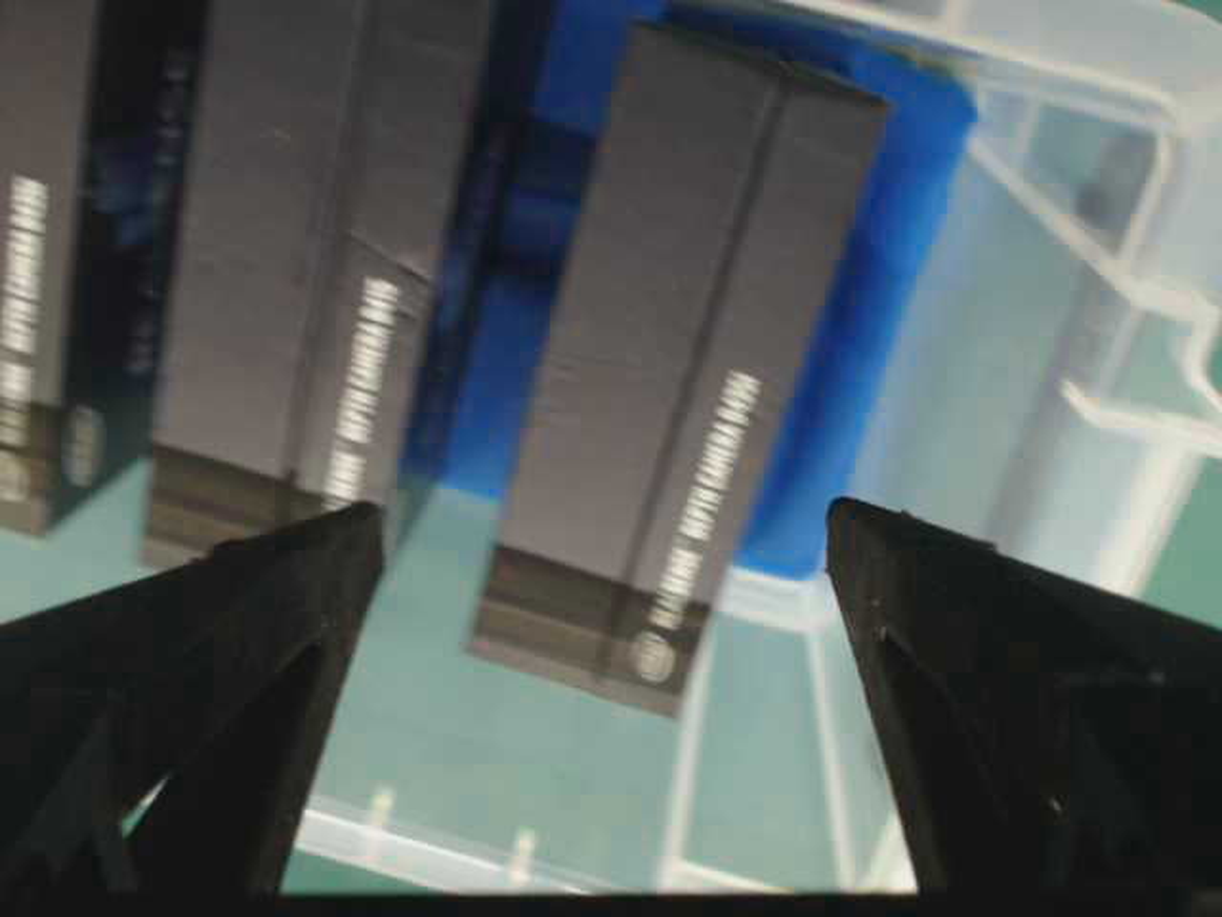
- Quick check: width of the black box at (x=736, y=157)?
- 2.0 inches
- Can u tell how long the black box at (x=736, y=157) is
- 5.5 inches
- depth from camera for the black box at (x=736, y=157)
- 9.3 inches
